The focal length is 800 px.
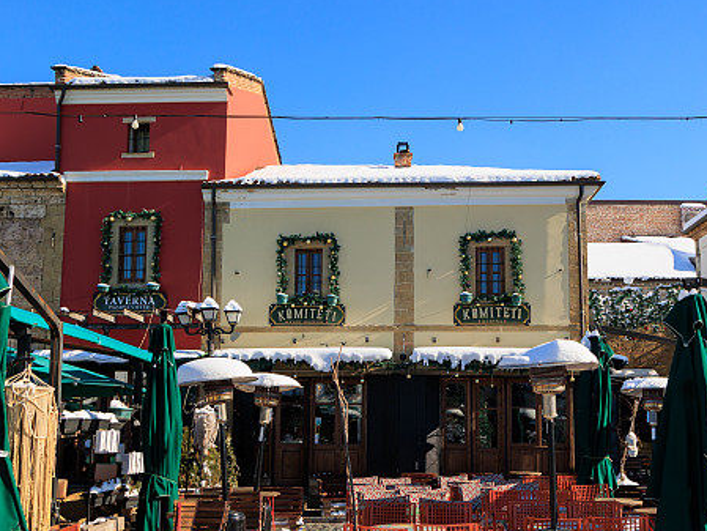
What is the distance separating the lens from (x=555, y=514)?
6553mm

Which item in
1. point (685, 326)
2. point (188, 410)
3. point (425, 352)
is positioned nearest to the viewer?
point (685, 326)

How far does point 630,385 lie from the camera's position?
43.1ft

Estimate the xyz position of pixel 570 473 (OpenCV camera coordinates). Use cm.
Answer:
(442, 423, 1571)

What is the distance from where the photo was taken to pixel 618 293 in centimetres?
2094

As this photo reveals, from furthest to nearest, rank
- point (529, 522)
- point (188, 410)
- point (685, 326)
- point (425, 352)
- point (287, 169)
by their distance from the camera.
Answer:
point (287, 169) > point (425, 352) > point (188, 410) > point (529, 522) > point (685, 326)

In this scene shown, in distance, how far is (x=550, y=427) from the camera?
6.92 metres

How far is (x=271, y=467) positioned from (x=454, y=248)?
240 inches

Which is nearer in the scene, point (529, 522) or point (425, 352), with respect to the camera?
point (529, 522)

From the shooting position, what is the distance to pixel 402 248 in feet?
57.8

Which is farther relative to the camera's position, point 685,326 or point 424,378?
point 424,378

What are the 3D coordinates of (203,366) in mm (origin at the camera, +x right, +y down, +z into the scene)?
(-1721, 1181, 9484)

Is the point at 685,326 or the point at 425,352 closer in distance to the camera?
the point at 685,326

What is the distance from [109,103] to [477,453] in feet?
37.3

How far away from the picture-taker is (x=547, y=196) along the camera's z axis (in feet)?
56.7

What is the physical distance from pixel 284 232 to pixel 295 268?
0.83 meters

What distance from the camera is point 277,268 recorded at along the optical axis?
17755mm

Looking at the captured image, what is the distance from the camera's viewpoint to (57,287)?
1798cm

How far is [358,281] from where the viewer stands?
17626 mm

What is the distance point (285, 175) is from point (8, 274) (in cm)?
1265

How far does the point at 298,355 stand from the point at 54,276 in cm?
569

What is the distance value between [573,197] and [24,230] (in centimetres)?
1196

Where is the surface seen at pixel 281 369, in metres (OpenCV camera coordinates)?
(-1.49, 2.17, 16.80)
